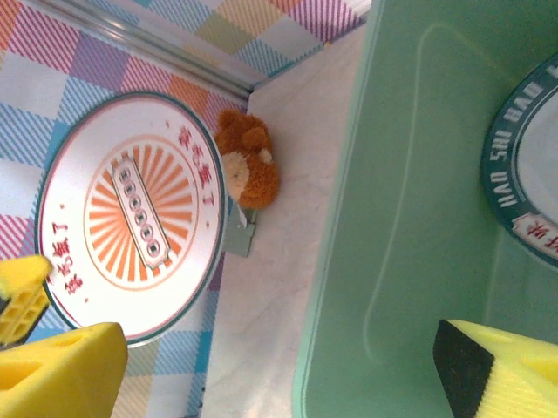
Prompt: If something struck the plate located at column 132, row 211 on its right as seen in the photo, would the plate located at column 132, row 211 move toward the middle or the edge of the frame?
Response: the edge

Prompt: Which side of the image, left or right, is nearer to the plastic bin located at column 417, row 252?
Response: right

